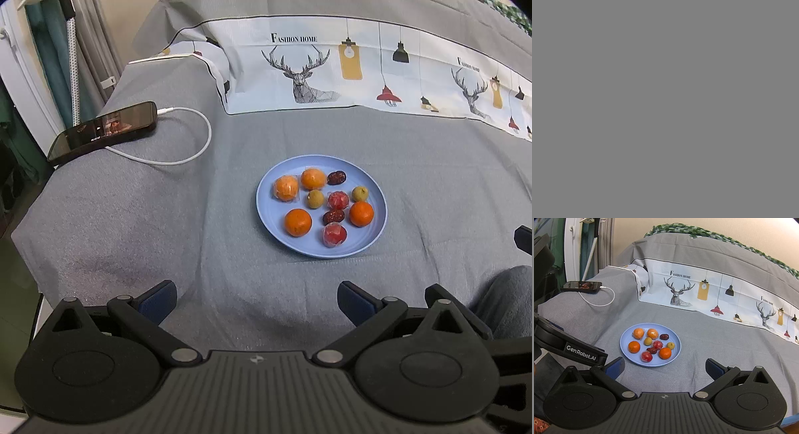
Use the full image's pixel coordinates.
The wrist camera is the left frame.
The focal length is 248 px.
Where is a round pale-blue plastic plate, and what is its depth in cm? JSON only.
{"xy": [266, 214], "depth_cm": 36.2}
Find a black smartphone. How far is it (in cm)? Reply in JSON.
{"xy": [103, 132], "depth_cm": 25.8}
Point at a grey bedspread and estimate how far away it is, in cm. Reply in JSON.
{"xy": [139, 227], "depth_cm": 23.1}
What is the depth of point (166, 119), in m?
0.304
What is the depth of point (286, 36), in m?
0.536
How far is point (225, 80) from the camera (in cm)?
54.8
